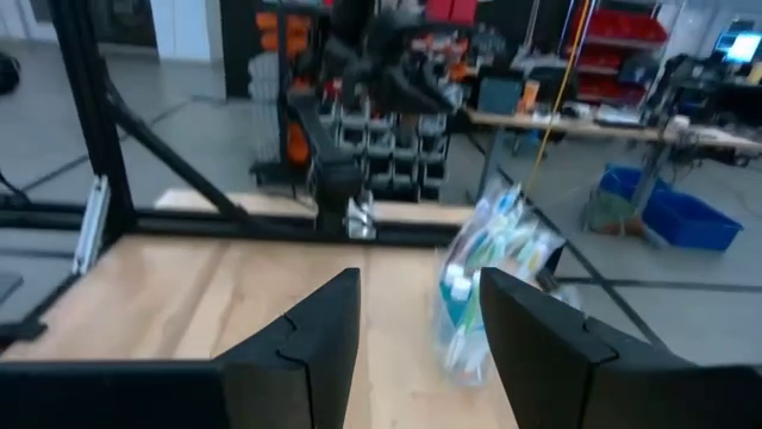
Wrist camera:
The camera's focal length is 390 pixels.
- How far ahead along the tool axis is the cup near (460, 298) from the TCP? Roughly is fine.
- Around 32 centimeters
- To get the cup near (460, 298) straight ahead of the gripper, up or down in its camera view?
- Down
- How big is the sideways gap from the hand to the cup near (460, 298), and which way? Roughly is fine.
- Right: 9 centimeters
